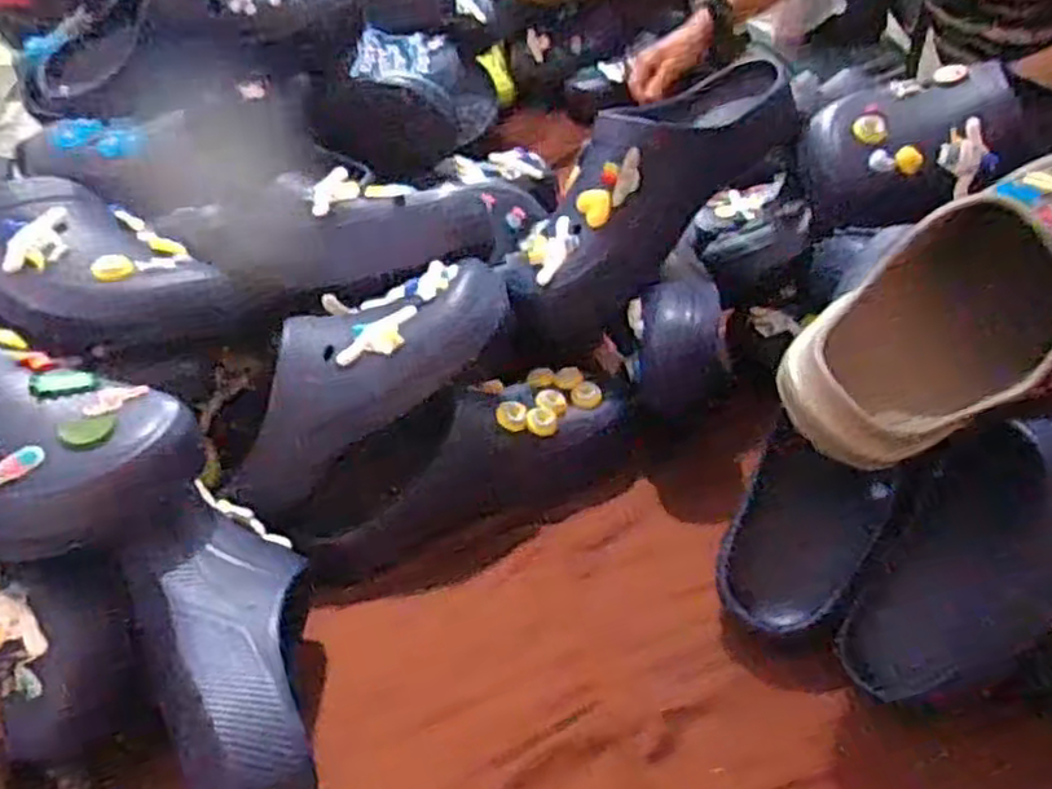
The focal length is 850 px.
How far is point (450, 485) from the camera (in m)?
0.60
